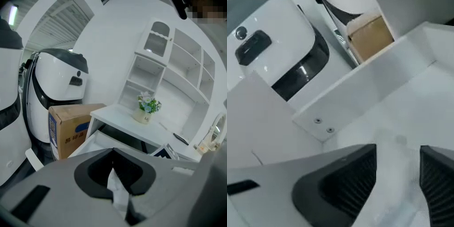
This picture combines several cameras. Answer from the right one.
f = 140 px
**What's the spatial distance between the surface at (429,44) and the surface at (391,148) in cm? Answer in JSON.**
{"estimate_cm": 19.4}

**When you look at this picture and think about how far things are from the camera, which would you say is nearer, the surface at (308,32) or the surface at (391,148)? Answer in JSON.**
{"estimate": "surface at (391,148)"}

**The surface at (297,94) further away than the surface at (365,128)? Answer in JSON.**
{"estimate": true}

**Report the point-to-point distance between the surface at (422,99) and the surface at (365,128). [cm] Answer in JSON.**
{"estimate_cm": 11.0}

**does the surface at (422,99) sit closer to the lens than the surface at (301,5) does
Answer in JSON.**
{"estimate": true}

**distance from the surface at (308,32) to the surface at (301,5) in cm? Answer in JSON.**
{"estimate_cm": 71.9}

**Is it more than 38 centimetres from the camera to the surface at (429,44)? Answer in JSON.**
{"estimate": false}

